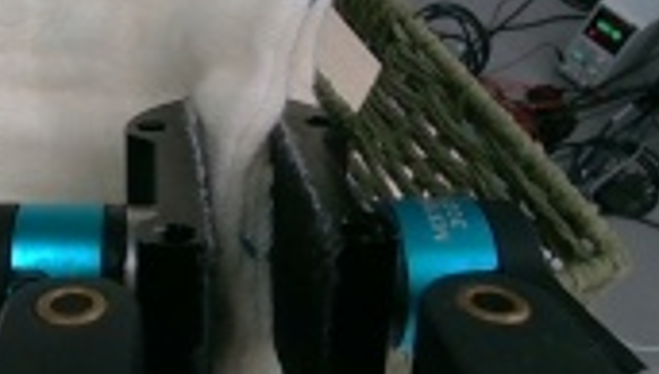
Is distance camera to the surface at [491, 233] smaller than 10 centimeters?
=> yes
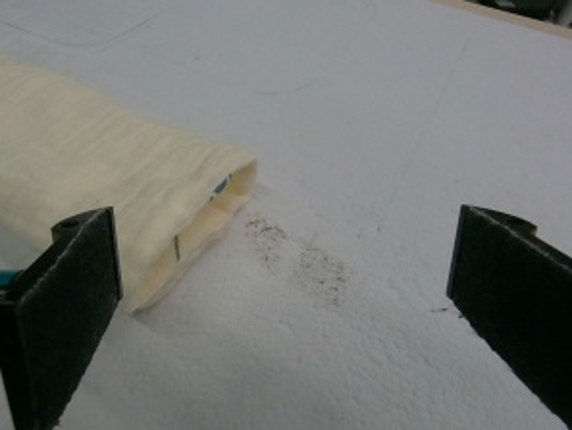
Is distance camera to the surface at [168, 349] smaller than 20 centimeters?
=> yes
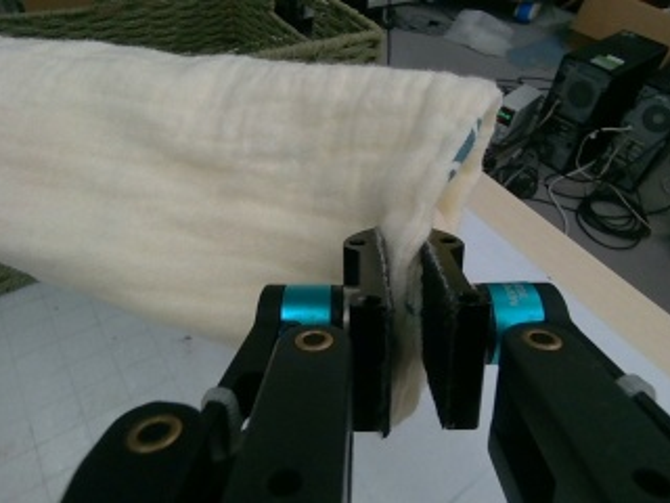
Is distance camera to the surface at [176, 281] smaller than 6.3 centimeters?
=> no
